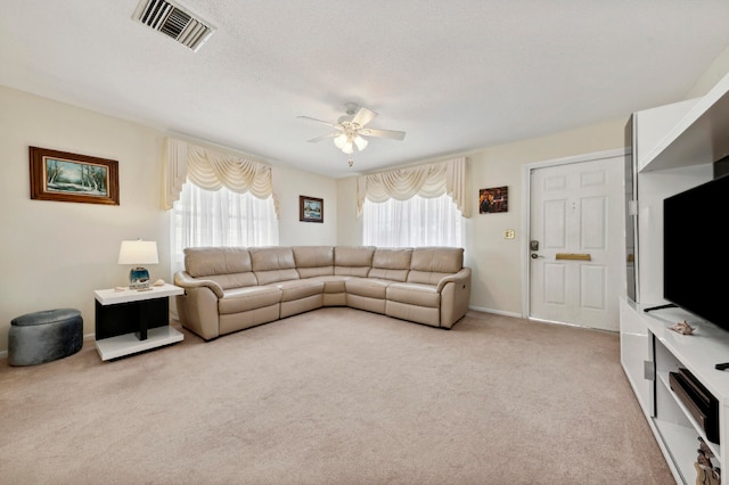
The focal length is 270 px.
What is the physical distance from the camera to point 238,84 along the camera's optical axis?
7.79 feet

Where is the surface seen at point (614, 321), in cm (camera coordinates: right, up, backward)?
(292, -92, -315)

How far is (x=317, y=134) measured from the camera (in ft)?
11.6

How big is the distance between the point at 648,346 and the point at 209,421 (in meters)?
2.64

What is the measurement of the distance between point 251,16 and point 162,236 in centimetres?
292

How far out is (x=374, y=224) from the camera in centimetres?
536

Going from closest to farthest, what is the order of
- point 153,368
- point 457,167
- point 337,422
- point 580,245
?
point 337,422
point 153,368
point 580,245
point 457,167

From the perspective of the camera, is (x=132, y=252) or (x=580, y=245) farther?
(x=580, y=245)

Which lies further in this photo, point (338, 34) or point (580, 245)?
point (580, 245)

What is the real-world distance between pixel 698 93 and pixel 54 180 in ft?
19.5

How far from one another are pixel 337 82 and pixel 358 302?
118 inches

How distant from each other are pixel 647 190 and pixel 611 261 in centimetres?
163

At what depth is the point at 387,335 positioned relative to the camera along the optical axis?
312 centimetres

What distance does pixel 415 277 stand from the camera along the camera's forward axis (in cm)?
427

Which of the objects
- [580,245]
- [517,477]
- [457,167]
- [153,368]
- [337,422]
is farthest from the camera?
[457,167]

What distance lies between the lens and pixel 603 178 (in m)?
3.21

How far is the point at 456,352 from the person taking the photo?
2.64m

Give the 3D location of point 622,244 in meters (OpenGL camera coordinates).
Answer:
(2.96, -0.02, -3.10)

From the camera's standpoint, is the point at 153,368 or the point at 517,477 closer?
the point at 517,477

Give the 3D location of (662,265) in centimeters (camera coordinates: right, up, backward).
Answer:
(207, -16, -188)

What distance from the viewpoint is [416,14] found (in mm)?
1606

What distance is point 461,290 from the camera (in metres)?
3.56

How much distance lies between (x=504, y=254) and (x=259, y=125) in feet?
12.1
